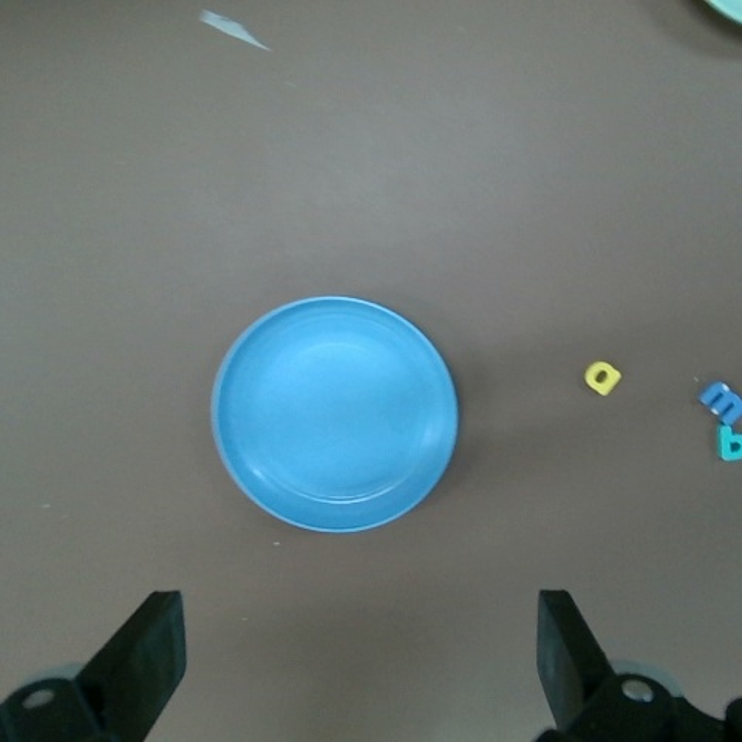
Along the viewing direction, how far away is the blue plate at (336, 402) in inches? Roughly is fine. Write numbers in words.
Twenty inches

would the blue plate at (336, 402) be more than 17 inches across
Nope

